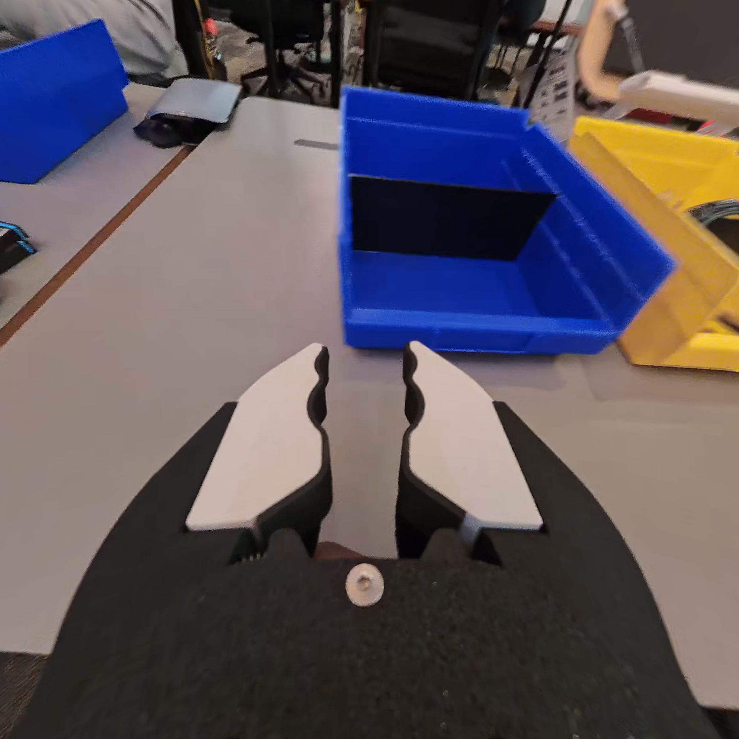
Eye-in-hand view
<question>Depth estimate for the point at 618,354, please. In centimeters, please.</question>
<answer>28.7</answer>
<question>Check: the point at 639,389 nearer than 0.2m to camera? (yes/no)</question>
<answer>No.</answer>
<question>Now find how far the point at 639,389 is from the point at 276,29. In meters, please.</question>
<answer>2.981</answer>
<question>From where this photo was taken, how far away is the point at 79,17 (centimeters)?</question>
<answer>58.0</answer>
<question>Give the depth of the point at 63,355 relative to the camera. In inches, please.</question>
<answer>8.9</answer>
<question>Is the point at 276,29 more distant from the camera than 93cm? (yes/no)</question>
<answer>Yes.</answer>
